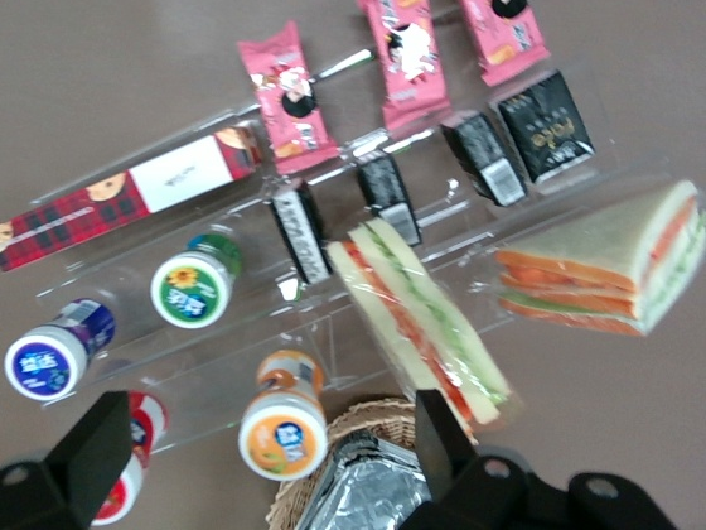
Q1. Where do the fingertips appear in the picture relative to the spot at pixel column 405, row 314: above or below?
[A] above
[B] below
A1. B

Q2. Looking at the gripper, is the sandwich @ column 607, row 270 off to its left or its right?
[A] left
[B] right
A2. B

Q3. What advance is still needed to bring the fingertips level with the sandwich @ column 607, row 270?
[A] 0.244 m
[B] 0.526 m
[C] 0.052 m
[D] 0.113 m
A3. D

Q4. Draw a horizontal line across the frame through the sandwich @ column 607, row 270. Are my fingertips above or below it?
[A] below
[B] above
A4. A

